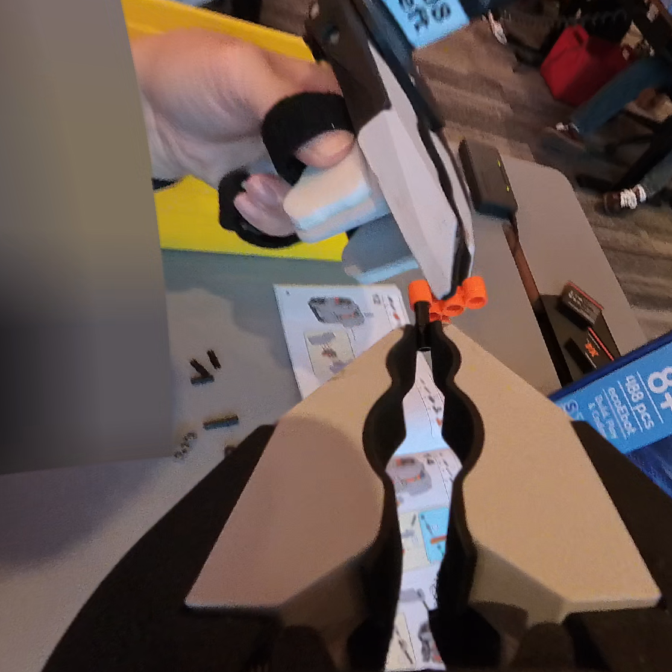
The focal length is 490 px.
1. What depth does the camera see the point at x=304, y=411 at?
roughly 10.1 cm
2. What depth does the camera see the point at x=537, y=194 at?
roughly 69.8 cm
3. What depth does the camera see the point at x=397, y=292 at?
roughly 50.6 cm
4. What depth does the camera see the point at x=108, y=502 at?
roughly 33.8 cm
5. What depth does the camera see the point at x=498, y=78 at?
roughly 257.3 cm
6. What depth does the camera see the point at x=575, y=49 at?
roughly 246.7 cm
